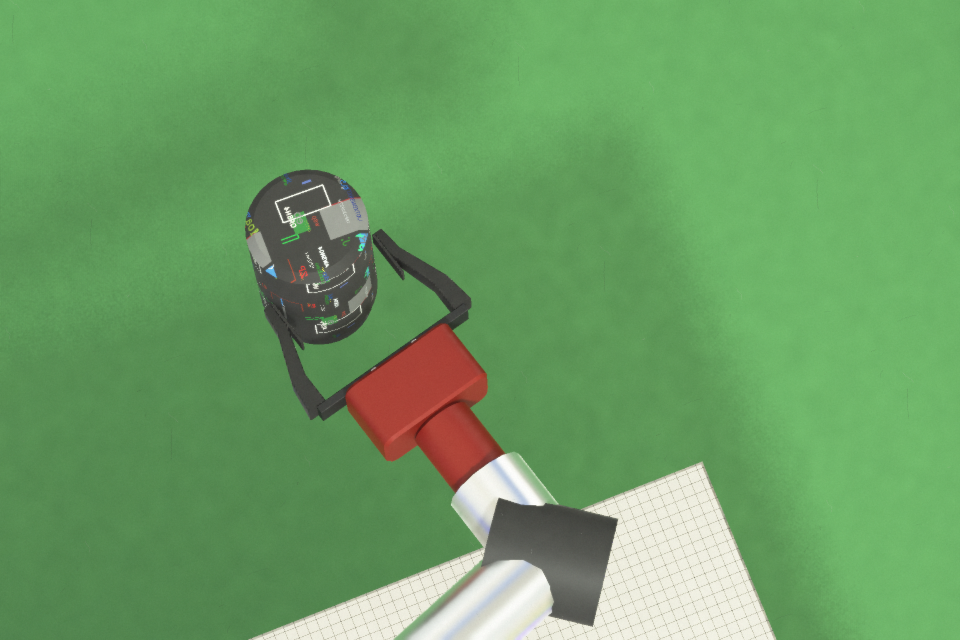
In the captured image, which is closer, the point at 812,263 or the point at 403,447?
the point at 403,447

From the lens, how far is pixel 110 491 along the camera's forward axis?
3150mm

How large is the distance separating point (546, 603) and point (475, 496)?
88mm

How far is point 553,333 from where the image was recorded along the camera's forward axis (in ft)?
10.438

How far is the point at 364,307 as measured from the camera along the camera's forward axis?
2.381 meters

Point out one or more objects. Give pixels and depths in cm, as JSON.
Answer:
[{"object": "jar", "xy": [313, 254], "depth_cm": 228.9}]

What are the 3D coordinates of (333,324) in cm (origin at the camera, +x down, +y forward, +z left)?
(0.3, 236.9, 10.2)

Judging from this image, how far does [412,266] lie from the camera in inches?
92.50

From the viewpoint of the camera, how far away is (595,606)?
7.383ft

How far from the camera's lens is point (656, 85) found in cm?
323.4

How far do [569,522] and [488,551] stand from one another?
0.058m

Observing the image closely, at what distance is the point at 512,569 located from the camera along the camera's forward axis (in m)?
2.241

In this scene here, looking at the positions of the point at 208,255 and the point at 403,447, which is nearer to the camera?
the point at 403,447

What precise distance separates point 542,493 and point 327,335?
211 mm

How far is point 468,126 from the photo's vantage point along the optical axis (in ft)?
10.585

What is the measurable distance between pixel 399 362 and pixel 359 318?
0.090 metres

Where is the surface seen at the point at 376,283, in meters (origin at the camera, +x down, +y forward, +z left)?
(-0.026, 2.396, 0.073)

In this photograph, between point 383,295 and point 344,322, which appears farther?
point 383,295
